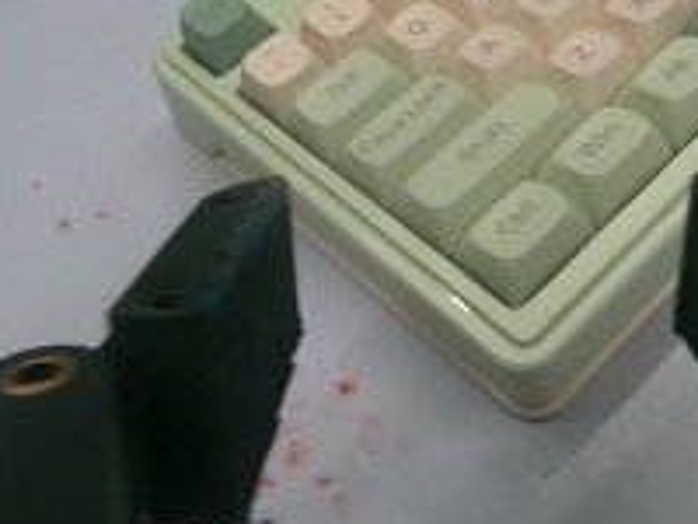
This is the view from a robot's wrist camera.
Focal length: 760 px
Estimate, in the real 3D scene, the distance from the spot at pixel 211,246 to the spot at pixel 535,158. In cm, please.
Straight line: 8.1 cm.
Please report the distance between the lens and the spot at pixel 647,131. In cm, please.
Somewhere near 14.0 cm.
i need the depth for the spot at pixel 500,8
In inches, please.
Approximately 7.0 in.
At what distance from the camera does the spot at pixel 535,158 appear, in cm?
15.0 cm, roughly.
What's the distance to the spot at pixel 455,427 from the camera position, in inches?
About 6.0 in.
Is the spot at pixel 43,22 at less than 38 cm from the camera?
Yes.
